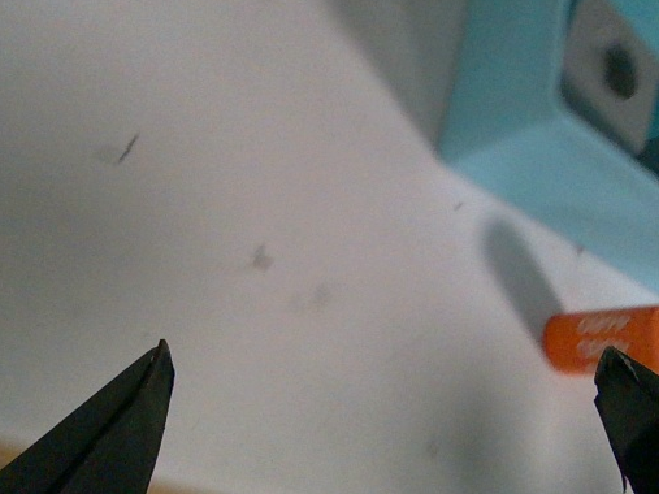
Guess how far the surface at [130, 268] is from the lens. [cm] Format: JSON -> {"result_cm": 24.3}
Estimate the distance that separates the surface at [326, 358] and the surface at [632, 299]. [cm] Format: JSON -> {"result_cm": 30.4}
Pick the nearer of the surface at [326, 358] and the surface at [446, 116]. Format: JSON -> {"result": "surface at [326, 358]"}
How far off is the surface at [77, 460] from whoever took this picture in cm? Format: JSON -> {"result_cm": 6.9}
